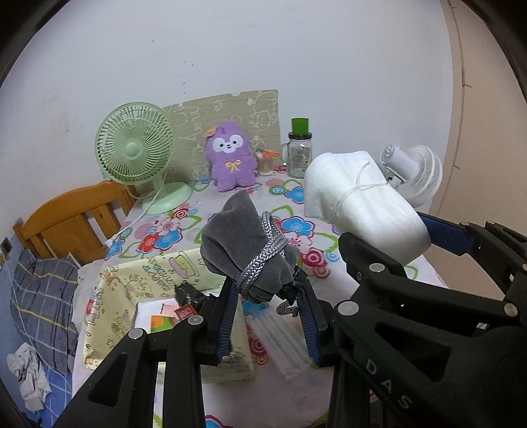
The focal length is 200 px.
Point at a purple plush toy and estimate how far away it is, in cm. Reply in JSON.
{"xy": [231, 158], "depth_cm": 55.4}
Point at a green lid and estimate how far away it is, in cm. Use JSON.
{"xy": [299, 126], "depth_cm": 52.7}
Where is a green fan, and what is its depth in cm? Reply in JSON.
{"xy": [135, 148], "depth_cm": 36.7}
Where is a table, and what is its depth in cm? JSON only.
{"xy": [158, 234], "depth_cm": 45.2}
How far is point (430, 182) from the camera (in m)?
0.557
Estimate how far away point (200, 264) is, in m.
0.264
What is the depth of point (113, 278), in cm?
23.5
